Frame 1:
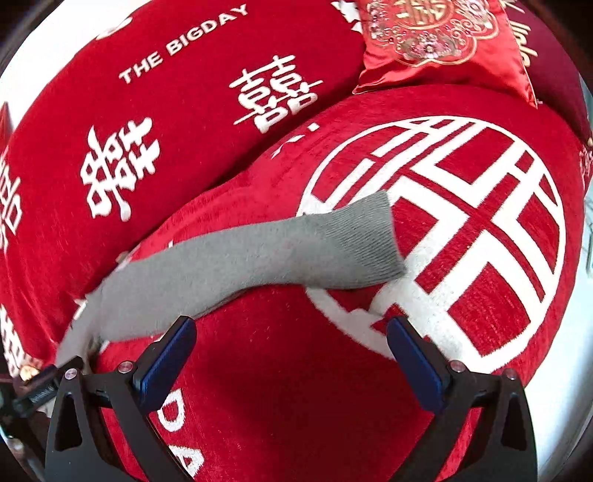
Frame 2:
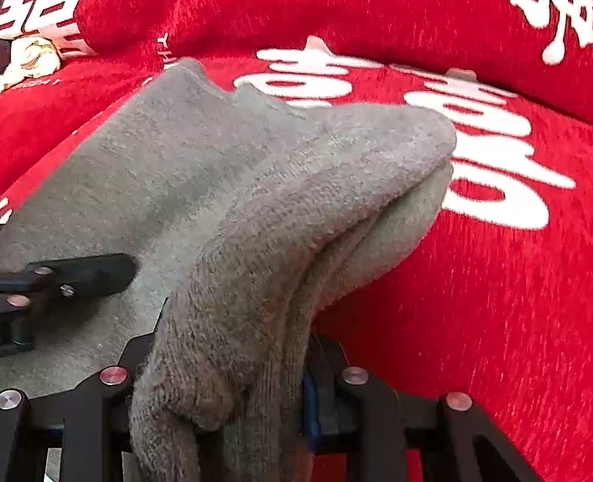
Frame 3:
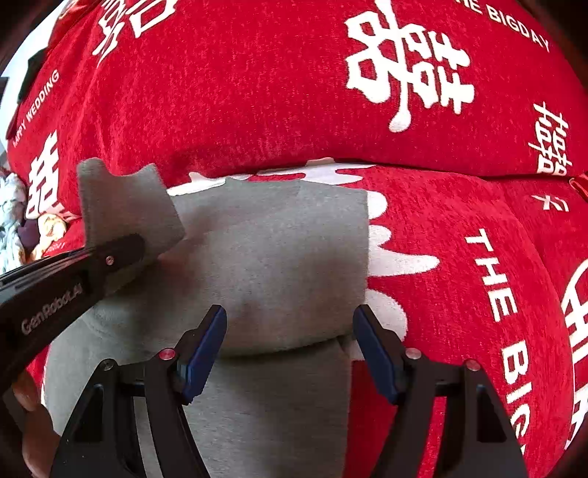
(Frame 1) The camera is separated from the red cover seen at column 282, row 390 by 0.123 metres.
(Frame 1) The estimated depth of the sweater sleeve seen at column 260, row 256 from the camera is 0.208 metres.
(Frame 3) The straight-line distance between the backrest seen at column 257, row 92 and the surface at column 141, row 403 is 0.327 metres.
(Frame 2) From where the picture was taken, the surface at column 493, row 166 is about 0.253 metres away.
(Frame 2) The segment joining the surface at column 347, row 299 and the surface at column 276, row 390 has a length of 0.103 metres.
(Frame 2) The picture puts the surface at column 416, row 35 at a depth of 0.335 metres.
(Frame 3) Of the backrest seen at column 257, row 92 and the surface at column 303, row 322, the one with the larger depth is the backrest seen at column 257, row 92.
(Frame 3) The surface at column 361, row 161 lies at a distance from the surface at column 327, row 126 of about 0.085 metres.
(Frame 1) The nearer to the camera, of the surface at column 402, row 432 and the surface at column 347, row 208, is the surface at column 402, row 432.
